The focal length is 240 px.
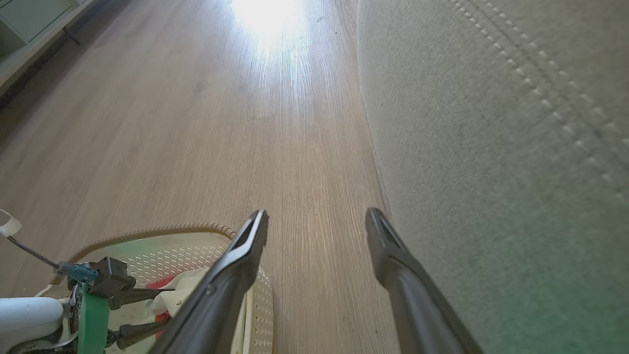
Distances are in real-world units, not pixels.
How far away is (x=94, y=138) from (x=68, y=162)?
0.338 feet

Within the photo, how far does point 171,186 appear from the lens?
56.3 cm

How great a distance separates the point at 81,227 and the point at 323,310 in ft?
1.968

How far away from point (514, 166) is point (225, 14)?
1.314 metres

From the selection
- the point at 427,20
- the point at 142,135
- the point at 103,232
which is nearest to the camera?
the point at 427,20

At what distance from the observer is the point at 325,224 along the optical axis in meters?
0.432

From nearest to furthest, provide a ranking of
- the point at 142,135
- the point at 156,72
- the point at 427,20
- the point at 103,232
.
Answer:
the point at 427,20
the point at 103,232
the point at 142,135
the point at 156,72

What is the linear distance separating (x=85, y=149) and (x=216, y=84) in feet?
1.486

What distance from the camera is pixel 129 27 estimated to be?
51.26 inches

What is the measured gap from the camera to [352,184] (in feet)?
1.531

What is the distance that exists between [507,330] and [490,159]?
76 millimetres

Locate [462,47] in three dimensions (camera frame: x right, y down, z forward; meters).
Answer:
(0.081, -0.071, 0.131)

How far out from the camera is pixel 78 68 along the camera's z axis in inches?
44.79

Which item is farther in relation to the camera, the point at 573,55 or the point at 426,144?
the point at 426,144

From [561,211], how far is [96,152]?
3.198ft

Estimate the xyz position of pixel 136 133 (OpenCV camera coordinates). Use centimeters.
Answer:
(-52.7, -12.9, 71.5)

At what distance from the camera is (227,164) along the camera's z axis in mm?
560

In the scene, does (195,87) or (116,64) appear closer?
(195,87)

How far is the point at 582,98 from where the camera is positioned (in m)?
0.080

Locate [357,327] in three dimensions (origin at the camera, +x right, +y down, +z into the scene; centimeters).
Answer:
(6.1, 21.1, 33.9)

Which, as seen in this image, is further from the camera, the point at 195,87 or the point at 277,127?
the point at 195,87

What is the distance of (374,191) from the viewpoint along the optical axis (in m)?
0.450

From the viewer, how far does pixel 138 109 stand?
2.580ft
